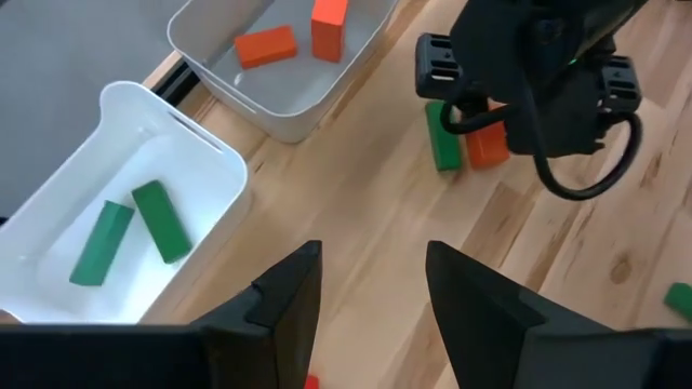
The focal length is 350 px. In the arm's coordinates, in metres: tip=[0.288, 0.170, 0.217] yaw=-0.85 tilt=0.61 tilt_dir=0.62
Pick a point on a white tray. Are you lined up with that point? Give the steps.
White tray: pixel (147, 145)
Where the gripper would land if it went straight down: (343, 279)
Error right in the image ≈ -0.191 m
Error up in the image ≈ 0.127 m
Image right, in the arm's axes = (cos(yaw), sin(yaw)) = (cos(-0.85), sin(-0.85)) = (0.660, -0.751)
Image up, in the arm's axes = (-sin(yaw), cos(yaw)) = (0.751, 0.660)
Move = error right × image right + error up × image up = -0.191 × (0.660, -0.751) + 0.127 × (0.751, 0.660) = (-0.031, 0.227) m
Target = tip + move = (0.288, 0.170) + (-0.031, 0.227) = (0.257, 0.397) m
Length of the move = √((-0.031)² + 0.227²) = 0.229 m
Lined up (within 0.02 m)? 0.229 ≥ 0.02, so no
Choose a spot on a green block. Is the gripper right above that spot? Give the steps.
Green block: pixel (106, 236)
Where the gripper would land if it went straight down: (343, 279)
Error right in the image ≈ -0.208 m
Error up in the image ≈ 0.036 m
Image right, in the arm's axes = (cos(yaw), sin(yaw)) = (cos(-0.85), sin(-0.85)) = (0.660, -0.751)
Image up, in the arm's axes = (-sin(yaw), cos(yaw)) = (0.751, 0.660)
Move = error right × image right + error up × image up = -0.208 × (0.660, -0.751) + 0.036 × (0.751, 0.660) = (-0.110, 0.180) m
Target = tip + move = (0.288, 0.170) + (-0.110, 0.180) = (0.178, 0.350) m
Length of the move = √((-0.110)² + 0.180²) = 0.211 m
Lined up (within 0.02 m)? 0.211 ≥ 0.02, so no
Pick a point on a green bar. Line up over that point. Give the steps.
Green bar: pixel (443, 145)
Where the gripper would land if it went straight down: (343, 279)
Error right in the image ≈ 0.101 m
Error up in the image ≈ 0.133 m
Image right, in the arm's axes = (cos(yaw), sin(yaw)) = (cos(-0.85), sin(-0.85)) = (0.660, -0.751)
Image up, in the arm's axes = (-sin(yaw), cos(yaw)) = (0.751, 0.660)
Move = error right × image right + error up × image up = 0.101 × (0.660, -0.751) + 0.133 × (0.751, 0.660) = (0.167, 0.012) m
Target = tip + move = (0.288, 0.170) + (0.167, 0.012) = (0.455, 0.182) m
Length of the move = √(0.167² + 0.012²) = 0.167 m
Lined up before the move (within 0.02 m)? 0.167 ≥ 0.02, so no
